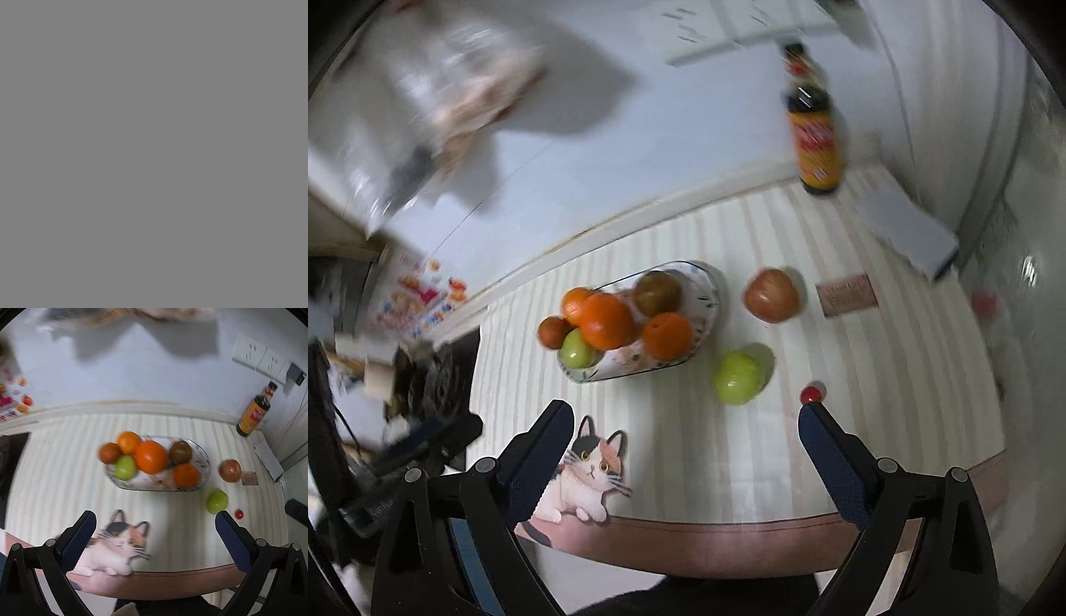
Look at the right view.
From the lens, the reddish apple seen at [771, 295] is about 311 mm away.
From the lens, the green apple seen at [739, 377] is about 299 mm away.
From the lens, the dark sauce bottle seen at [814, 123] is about 275 mm away.
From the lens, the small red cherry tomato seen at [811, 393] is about 290 mm away.
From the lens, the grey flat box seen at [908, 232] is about 298 mm away.
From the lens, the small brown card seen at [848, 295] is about 324 mm away.
